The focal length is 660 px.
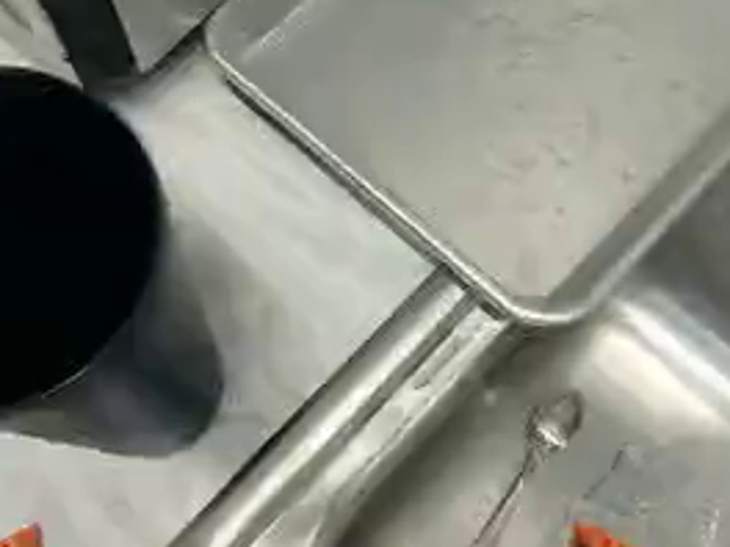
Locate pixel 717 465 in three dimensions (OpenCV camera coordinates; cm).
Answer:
(27.0, 15.0, 51.4)

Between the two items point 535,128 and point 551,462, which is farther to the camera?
point 551,462

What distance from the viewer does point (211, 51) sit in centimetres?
34.4

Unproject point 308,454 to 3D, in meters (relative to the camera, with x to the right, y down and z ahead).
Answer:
(-0.027, 0.086, 0.302)

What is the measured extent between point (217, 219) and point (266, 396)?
96mm

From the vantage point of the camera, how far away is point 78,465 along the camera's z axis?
0.966ft

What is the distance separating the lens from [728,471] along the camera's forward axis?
51.3cm

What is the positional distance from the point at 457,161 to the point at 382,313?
0.088 m

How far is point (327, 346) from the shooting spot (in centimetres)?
32.2

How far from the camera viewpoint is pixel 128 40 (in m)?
0.309

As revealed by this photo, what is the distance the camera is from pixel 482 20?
392mm

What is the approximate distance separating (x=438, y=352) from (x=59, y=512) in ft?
0.648

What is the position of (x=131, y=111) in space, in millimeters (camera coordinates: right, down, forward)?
(-125, -83, 361)

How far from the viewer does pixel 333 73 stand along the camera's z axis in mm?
371

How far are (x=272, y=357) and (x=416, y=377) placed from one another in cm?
7.0

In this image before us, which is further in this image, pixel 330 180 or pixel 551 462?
pixel 551 462

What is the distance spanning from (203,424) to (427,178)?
167 mm

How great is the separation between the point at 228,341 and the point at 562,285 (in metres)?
0.162

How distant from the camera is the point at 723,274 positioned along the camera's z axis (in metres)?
0.495

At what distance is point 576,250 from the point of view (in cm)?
34.0
